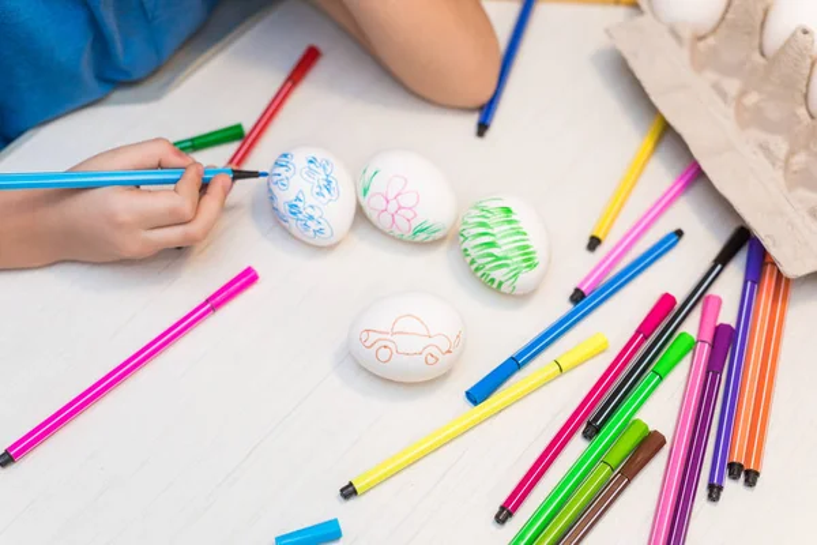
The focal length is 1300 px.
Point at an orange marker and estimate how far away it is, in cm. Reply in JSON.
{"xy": [752, 365], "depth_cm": 61.7}
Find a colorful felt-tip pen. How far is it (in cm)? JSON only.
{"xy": [474, 416], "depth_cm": 60.3}
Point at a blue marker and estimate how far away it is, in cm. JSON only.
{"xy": [569, 319], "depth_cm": 63.1}
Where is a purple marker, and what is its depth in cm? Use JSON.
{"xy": [734, 371], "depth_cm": 61.5}
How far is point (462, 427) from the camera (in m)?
0.601
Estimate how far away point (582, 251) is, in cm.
66.0
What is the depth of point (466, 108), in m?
0.713
